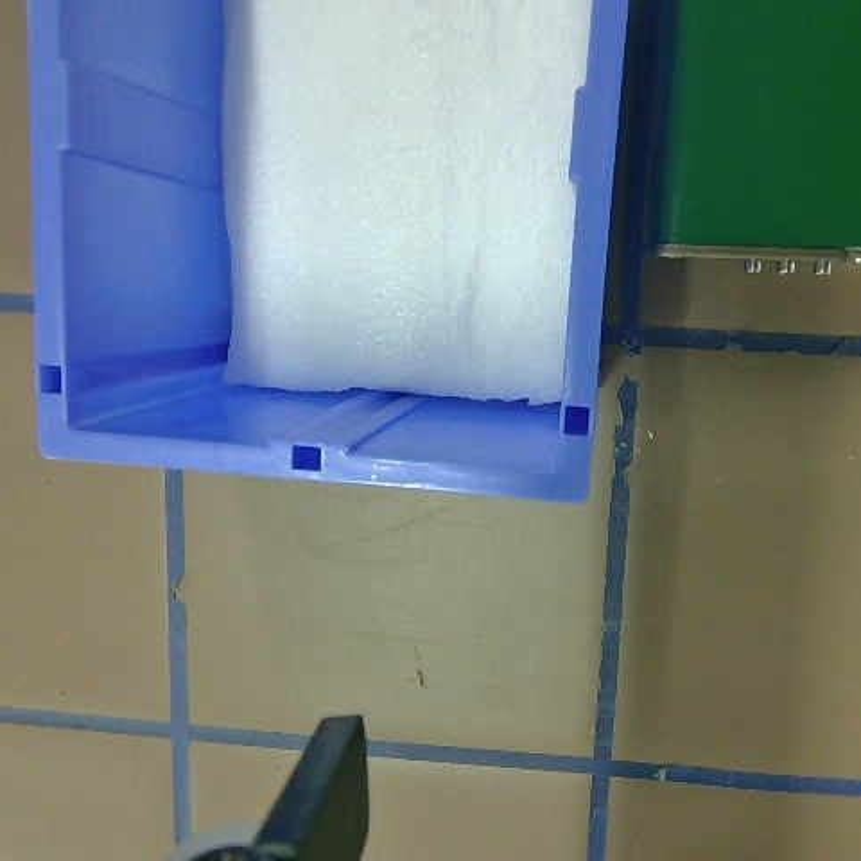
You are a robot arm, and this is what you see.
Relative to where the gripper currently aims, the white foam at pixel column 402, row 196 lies 8cm to the left and 14cm up.
